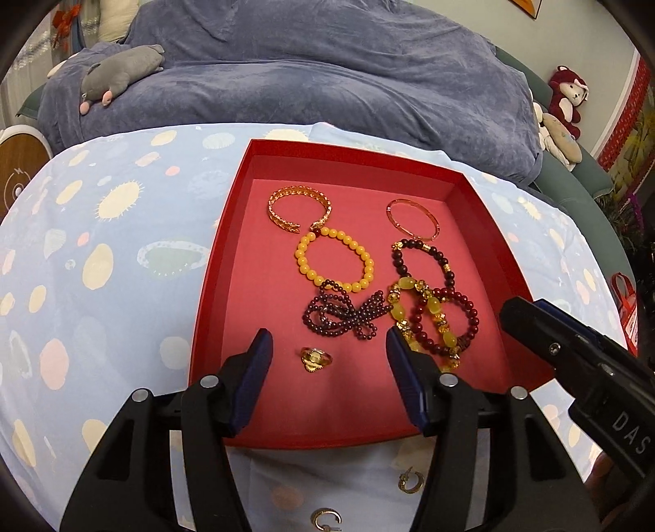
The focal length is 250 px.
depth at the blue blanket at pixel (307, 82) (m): 0.641
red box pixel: (229, 246)
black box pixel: Not visible
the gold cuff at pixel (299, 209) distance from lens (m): 0.232
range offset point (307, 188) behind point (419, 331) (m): 0.063
